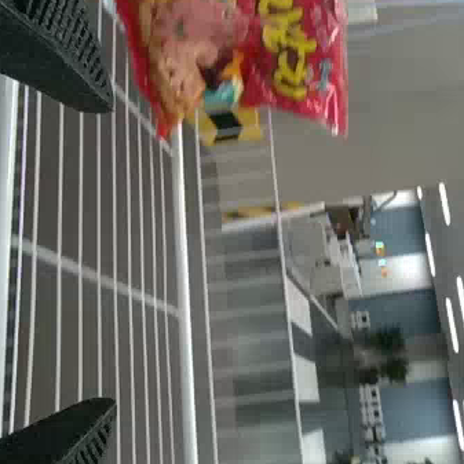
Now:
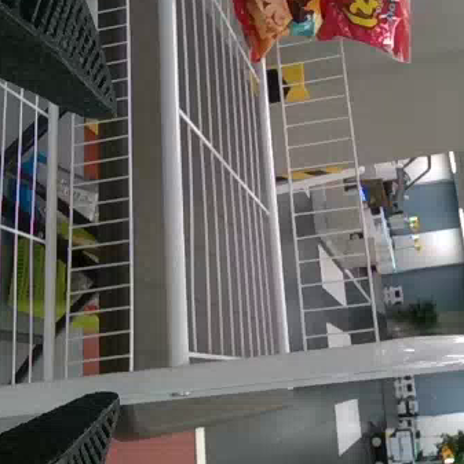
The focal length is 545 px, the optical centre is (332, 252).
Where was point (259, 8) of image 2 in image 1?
[164, 78]
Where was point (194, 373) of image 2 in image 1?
out of view
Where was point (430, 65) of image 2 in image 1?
[388, 106]
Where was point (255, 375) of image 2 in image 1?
out of view
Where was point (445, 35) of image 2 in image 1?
[403, 75]
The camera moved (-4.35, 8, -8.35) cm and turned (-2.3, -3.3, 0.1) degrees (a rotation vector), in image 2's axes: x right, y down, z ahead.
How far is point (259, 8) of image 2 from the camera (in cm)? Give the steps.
In image 1: (164, 78)
Lens distortion: small
Corrected for the turn = (164, 78) rotated by (2.3, 3.3, -0.1) degrees = (195, 57)
Shift in x = 195 - 259 = -64 px
Pixels from centre = 195 - 332 = -137 px
Depth = (focal length × move right - pixels from centre × move ahead) / shift = (545 × (-4.35) - (-137) × (-8.35)) / (-64) = (-2370.75 - 1143.95) / (-64) = -3514.7 / (-64) = 54.9 cm
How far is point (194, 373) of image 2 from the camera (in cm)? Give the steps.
In image 1: out of view, so can't triangulate
Estimated depth ≈ 31.3 cm
